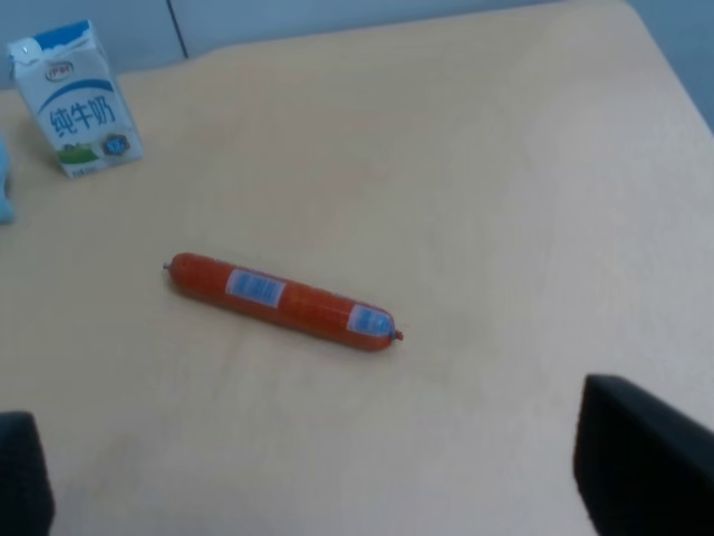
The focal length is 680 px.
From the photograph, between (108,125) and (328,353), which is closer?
(328,353)

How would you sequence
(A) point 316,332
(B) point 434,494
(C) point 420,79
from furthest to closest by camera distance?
(C) point 420,79 → (A) point 316,332 → (B) point 434,494

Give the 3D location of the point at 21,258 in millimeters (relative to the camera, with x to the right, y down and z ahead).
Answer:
(-249, -17, 503)

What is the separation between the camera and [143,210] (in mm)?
519

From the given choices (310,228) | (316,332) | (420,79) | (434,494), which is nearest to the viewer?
(434,494)

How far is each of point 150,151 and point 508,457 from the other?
1.204 ft

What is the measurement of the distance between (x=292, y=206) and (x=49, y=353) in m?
0.19

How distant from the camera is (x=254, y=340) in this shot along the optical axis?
44.4cm

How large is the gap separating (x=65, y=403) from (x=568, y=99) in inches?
16.77

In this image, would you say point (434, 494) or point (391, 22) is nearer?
point (434, 494)

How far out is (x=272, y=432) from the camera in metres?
0.41

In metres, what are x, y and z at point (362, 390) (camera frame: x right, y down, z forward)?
(-0.001, 0.066, 0.416)

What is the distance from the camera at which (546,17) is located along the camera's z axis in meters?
0.61

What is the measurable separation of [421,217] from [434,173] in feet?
0.14

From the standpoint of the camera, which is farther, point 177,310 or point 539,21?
point 539,21

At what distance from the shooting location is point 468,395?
0.41 m

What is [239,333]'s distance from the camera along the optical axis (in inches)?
17.65

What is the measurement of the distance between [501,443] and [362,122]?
0.28 meters

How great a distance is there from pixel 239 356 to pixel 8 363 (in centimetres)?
15.3

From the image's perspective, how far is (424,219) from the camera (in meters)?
0.49

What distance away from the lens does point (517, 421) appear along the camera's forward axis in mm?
396

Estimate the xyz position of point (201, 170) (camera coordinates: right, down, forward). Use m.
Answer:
(-0.127, -0.088, 0.537)

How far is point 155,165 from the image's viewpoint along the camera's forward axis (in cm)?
54.5
